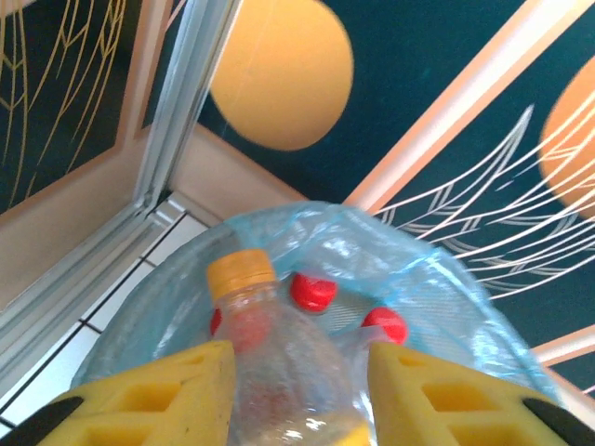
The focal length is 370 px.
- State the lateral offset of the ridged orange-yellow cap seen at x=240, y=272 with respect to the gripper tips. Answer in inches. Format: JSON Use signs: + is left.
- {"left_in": 1.0}
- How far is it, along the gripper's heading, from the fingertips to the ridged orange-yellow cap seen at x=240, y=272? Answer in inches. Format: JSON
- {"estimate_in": 2.3}
